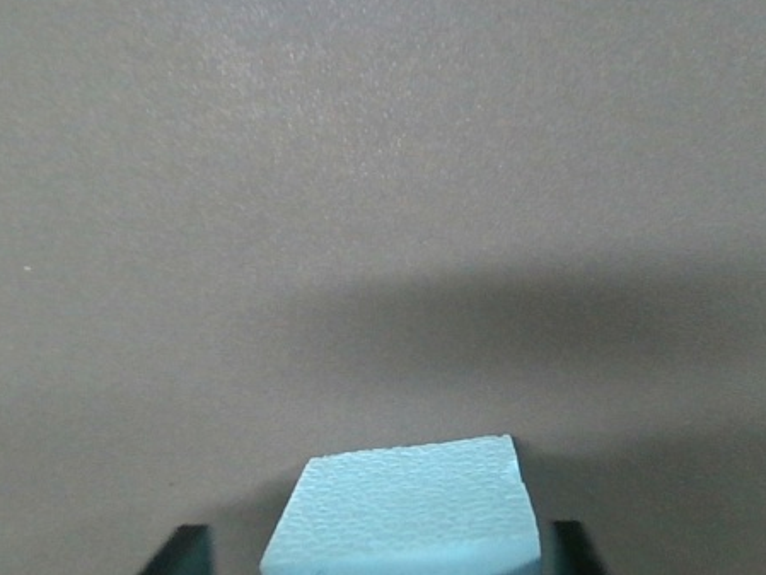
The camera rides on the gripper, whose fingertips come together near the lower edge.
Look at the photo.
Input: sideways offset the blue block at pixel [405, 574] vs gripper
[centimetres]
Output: right 0.6
